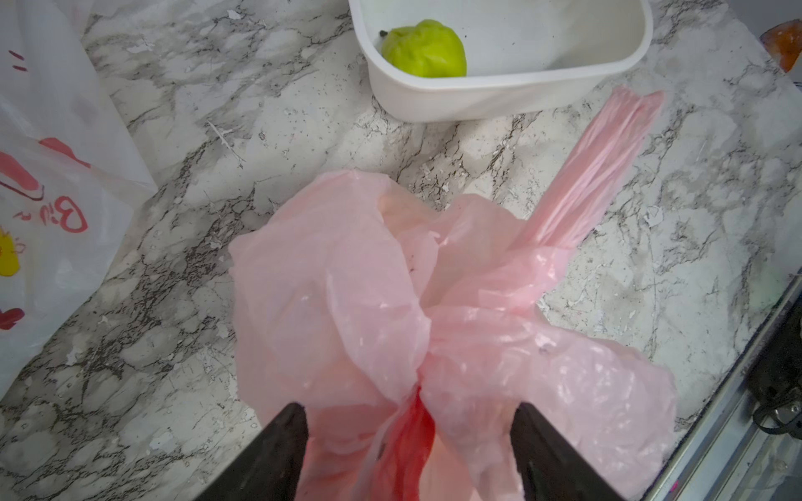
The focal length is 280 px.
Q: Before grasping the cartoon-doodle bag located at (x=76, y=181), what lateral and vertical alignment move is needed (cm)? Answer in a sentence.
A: Move 22.1cm left and 4.4cm up to align with the cartoon-doodle bag located at (x=76, y=181).
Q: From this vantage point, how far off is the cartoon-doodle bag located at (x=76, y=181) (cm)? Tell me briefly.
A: About 18.9cm from the camera.
